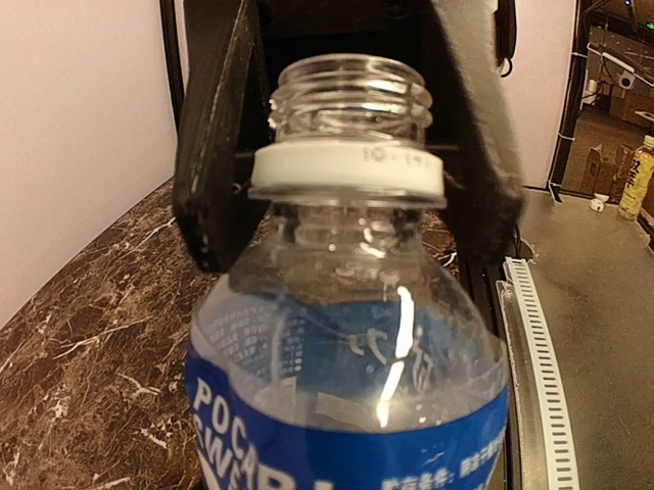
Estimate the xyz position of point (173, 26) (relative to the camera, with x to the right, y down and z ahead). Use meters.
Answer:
(-0.390, -0.592, 0.757)

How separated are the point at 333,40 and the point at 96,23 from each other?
78.2 centimetres

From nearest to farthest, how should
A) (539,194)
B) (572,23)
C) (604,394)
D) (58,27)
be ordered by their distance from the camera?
(604,394) → (58,27) → (572,23) → (539,194)

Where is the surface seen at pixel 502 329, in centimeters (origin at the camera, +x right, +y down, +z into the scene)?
(24.4, 11.0, 41.4)

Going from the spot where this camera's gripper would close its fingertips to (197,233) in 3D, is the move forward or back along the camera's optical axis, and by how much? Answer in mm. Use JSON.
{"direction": "back", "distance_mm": 44}

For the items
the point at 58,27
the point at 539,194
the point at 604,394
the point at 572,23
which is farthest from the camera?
the point at 539,194

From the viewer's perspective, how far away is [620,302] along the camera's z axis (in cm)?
42.5

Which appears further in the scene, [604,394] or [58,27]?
[58,27]

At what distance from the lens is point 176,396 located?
0.351m

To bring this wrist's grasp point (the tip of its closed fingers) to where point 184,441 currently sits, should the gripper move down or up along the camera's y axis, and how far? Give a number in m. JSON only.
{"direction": "down", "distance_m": 0.148}

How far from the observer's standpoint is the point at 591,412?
289 mm

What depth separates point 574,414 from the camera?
0.960ft

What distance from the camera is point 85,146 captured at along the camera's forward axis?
60.6 centimetres

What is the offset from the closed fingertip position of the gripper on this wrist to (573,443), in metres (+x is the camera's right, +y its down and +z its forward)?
(0.272, 0.158, 0.173)

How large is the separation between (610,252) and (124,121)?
1107mm

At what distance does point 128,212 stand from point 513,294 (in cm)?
79.2

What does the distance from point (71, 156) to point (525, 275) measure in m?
0.873

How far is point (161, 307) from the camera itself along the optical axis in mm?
473

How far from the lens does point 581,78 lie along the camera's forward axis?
1.878 feet

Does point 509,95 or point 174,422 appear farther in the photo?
point 509,95

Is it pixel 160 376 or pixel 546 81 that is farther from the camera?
pixel 546 81

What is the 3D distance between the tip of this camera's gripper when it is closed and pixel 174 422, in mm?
311

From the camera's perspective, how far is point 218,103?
0.055 meters

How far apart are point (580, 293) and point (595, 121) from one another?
13.929 feet

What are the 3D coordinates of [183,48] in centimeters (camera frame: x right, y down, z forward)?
(-37.3, -54.7, 81.5)

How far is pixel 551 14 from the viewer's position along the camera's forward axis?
53.6 centimetres

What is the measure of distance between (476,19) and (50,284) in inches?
27.94
